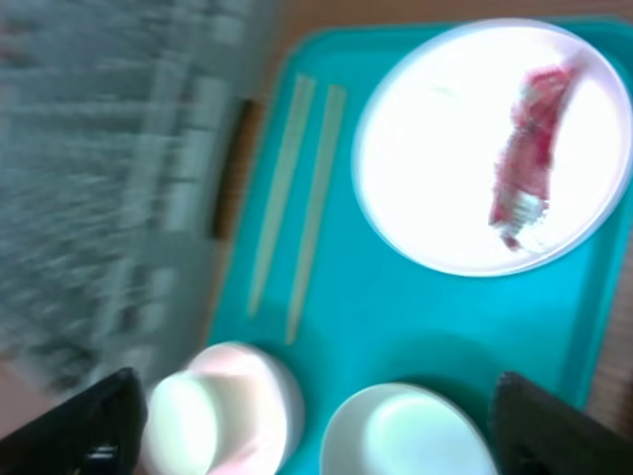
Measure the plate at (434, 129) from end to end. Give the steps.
True size ≈ 19.0 cm
Edges: (405, 59), (584, 238)
Size in pixels = √((584 − 405)² + (238 − 59)²) = 253 px
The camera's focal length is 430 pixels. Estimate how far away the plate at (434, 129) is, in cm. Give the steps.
Depth = focal length × true size ÷ size in pixels = 430 × 19.0 ÷ 253 = 32.3 cm
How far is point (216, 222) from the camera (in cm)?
44.2
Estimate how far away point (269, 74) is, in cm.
45.4
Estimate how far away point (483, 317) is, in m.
0.31
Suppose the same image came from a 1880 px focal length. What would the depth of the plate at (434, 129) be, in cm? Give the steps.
Depth = focal length × true size ÷ size in pixels = 1880 × 19.0 ÷ 253 = 141.2 cm
